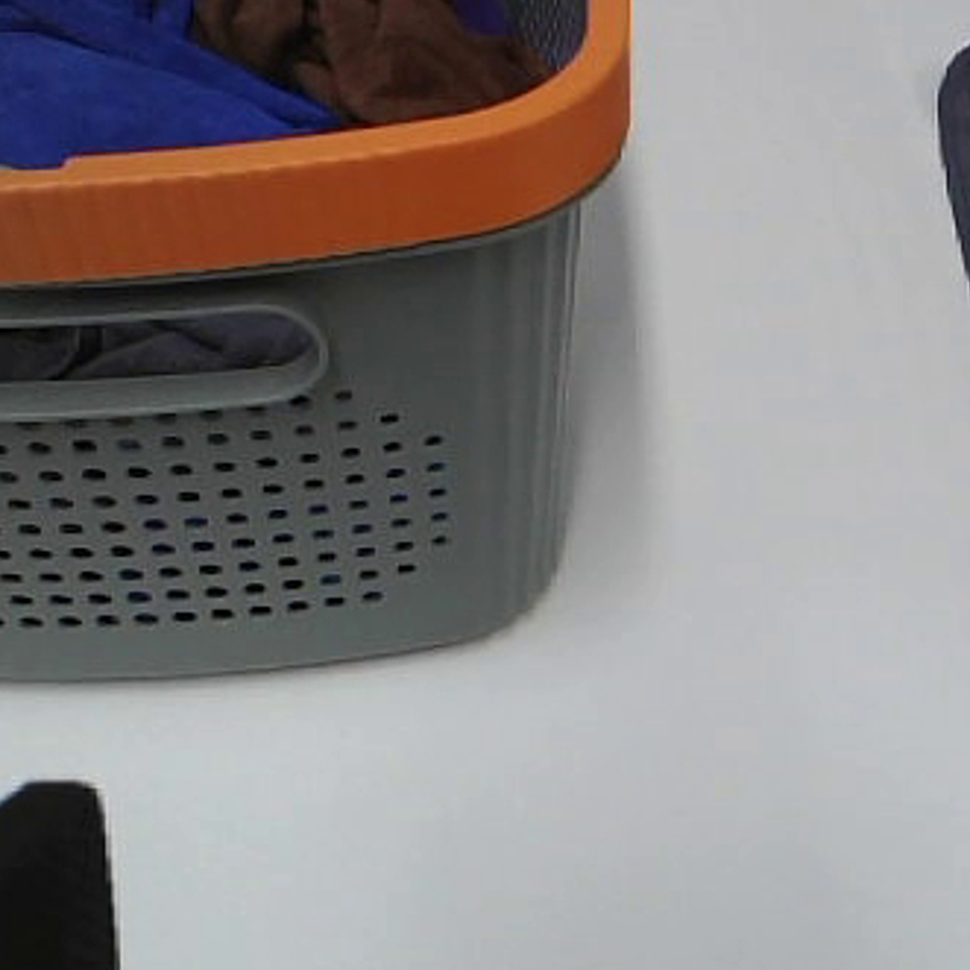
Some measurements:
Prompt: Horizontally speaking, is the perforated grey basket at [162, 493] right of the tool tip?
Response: no

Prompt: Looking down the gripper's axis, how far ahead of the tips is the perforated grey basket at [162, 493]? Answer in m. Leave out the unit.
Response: 0.235

